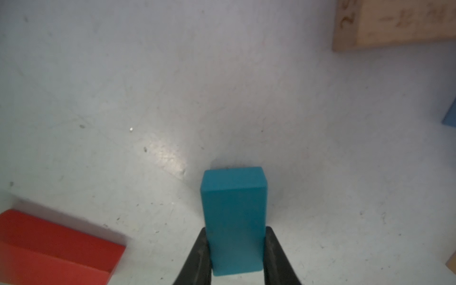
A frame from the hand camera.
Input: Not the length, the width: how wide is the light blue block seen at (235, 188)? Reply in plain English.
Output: Around 0.028m, I'd say.
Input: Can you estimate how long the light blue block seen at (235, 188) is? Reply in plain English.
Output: 0.057m, roughly.
